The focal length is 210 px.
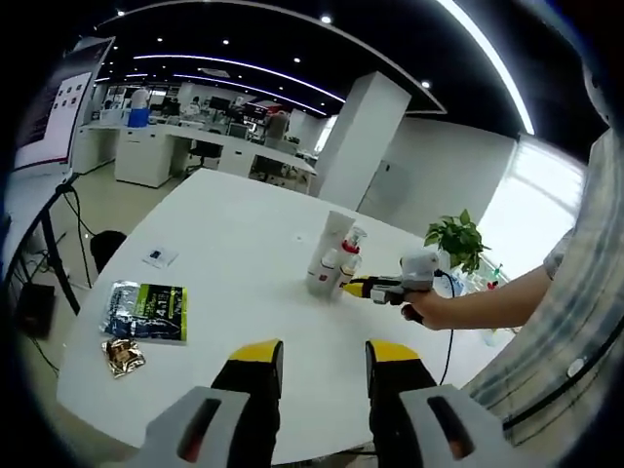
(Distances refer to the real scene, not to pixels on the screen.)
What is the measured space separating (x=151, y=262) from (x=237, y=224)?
30.2 cm

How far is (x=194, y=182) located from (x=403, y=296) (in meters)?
0.86

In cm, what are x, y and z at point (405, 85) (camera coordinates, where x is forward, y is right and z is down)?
(219.4, 125.7, -242.8)

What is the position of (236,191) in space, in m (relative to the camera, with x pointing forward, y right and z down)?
(0.809, -0.365, -0.237)

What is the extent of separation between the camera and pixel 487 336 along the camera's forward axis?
60.4cm

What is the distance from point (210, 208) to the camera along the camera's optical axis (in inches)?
23.42

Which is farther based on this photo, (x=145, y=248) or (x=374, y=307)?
(x=374, y=307)

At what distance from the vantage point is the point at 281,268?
493 millimetres

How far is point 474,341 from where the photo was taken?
21.14 inches

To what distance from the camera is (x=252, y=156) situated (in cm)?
205.2

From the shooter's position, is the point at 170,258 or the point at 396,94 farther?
the point at 396,94

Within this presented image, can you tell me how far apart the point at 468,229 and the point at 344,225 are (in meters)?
0.91

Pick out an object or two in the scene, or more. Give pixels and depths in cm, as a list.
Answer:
- white round table (234, 234): 53.4 cm

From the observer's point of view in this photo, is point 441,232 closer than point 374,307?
No

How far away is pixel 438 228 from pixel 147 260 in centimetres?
127.7

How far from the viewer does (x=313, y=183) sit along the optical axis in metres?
3.02

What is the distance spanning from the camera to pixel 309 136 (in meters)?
5.31

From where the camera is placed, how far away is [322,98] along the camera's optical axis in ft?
15.56
